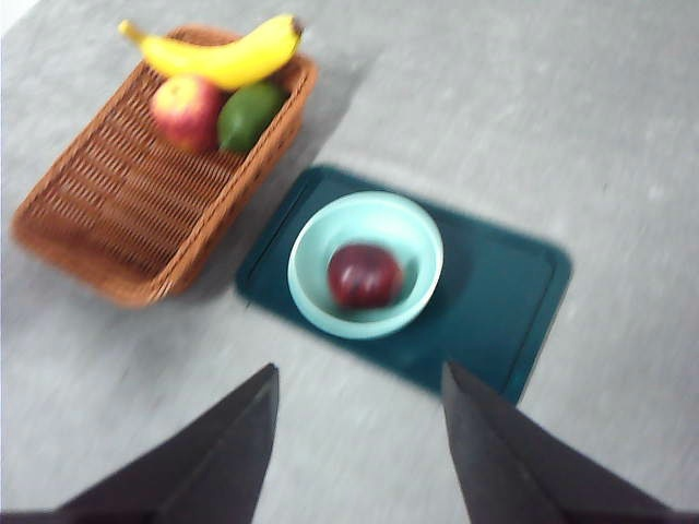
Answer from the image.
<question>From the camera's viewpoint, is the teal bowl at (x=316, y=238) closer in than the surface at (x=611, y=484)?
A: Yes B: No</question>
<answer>B: No</answer>
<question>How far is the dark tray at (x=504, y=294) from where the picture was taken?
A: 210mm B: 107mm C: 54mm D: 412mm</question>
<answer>D: 412mm</answer>
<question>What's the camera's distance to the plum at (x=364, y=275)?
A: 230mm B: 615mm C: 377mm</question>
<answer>C: 377mm</answer>
